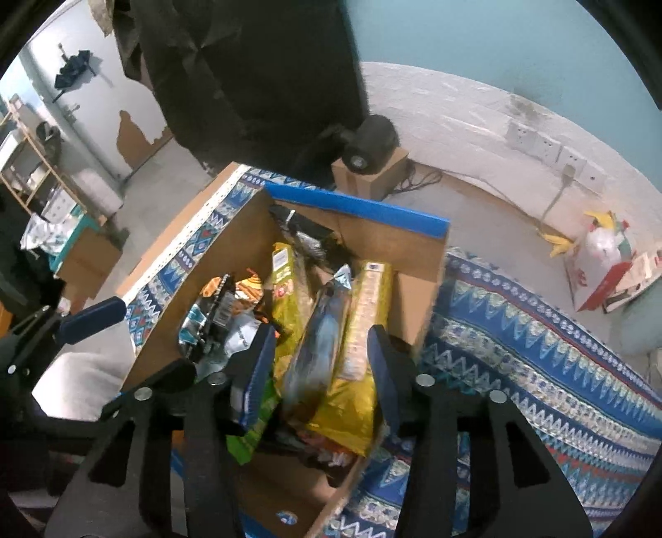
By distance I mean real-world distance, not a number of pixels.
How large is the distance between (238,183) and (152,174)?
1.70 meters

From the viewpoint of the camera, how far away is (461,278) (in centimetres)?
27.5

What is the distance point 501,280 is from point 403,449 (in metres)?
0.22

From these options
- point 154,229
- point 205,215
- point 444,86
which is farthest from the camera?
point 154,229

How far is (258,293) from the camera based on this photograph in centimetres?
26.7

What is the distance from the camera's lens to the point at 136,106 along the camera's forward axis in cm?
146.7

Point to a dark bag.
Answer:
[318,343]

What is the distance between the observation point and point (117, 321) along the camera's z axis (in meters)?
0.13

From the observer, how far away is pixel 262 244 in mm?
329

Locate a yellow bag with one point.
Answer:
(364, 331)

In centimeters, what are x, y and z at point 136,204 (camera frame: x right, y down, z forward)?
(-131.3, -45.4, 144.0)

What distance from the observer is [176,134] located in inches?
24.93

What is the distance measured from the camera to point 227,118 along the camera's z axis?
1.699 feet

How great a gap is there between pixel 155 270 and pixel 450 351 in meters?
0.50

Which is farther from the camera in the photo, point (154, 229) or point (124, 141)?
point (124, 141)

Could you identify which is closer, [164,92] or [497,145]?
[164,92]

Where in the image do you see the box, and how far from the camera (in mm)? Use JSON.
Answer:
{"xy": [418, 289], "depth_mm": 290}

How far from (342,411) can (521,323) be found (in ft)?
0.76

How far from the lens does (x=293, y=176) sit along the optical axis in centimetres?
76.1

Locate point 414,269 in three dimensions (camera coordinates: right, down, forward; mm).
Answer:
(110, 2, 285)
